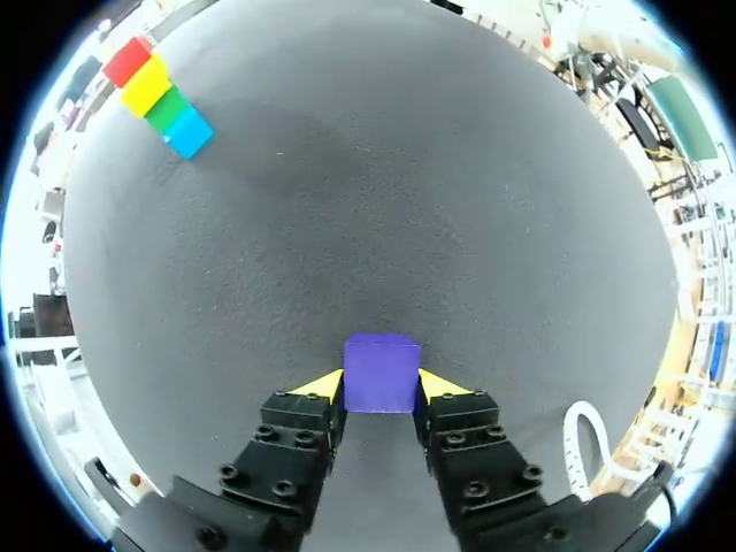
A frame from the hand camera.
Q1. Measure the point at 372,420 to the point at 498,357, straight line. (in centimeters)
A1. 8.1

Q2. I want to know how far the point at 245,188 is from the camera. (in centimeters)
A2. 12.8

Q3. What's the distance to the point at 268,253 from the camera position? (in centimeters)
A3. 12.5

Q4. Tell me the distance from the viewpoint to the point at 550,303. (in centimeters)
A4. 12.6

